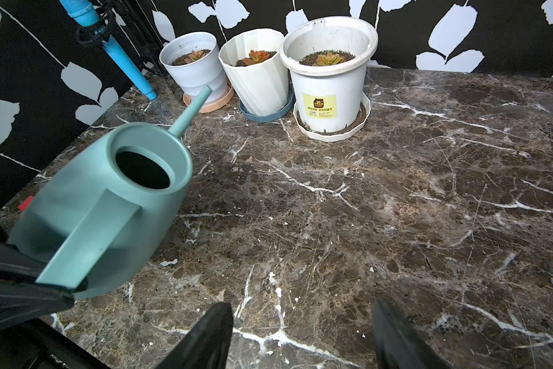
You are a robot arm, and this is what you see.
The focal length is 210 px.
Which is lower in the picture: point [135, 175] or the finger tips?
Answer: The finger tips are lower in the picture.
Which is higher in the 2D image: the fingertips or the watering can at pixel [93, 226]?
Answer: The watering can at pixel [93, 226] is higher in the 2D image.
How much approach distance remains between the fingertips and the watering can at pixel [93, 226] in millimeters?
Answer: About 73 mm along the axis.
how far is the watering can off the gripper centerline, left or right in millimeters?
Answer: Estimate: 164 mm to the left.
